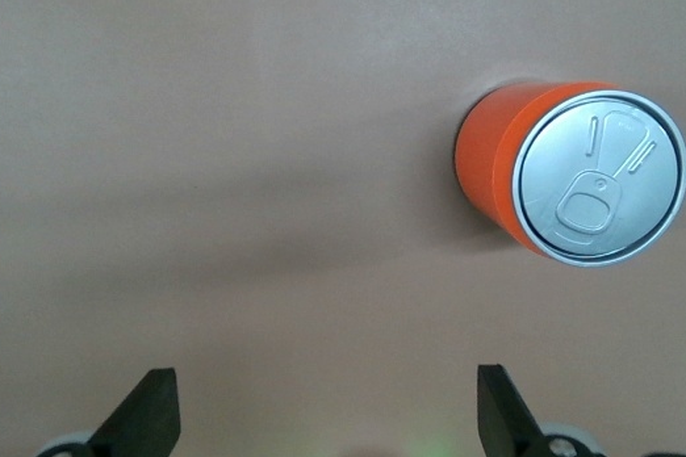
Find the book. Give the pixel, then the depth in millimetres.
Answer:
I can't answer that: there isn't a book in the photo.
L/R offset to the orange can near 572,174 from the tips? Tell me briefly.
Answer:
206 millimetres to the right, approximately.
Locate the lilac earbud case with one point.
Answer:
There isn't a lilac earbud case in this view.
